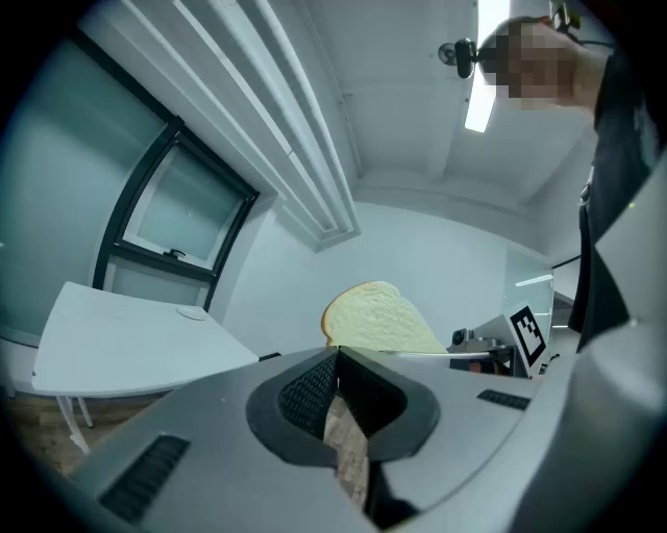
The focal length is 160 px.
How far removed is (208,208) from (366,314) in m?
1.454

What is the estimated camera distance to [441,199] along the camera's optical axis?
5.892 ft

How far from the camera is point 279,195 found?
1.254 meters

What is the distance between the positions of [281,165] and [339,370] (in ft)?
4.893

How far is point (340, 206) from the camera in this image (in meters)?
1.653

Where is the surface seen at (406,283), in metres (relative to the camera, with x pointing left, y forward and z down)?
(-0.790, 1.630, 0.188)

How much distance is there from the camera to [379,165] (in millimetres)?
2257

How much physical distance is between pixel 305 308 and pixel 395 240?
137.7cm

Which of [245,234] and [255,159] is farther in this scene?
[245,234]

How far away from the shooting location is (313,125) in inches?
29.06

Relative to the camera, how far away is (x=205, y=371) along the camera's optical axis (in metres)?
0.369

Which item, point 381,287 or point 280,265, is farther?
point 280,265

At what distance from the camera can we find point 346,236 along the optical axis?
203.7cm

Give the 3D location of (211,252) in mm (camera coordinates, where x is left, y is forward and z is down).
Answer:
(1062, 1146, -122)

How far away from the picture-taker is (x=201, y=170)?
0.859 m

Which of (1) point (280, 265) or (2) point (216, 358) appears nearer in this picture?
(2) point (216, 358)

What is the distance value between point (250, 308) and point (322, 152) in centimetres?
139.5

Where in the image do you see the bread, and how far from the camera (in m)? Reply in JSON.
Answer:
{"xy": [380, 319], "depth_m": 0.149}
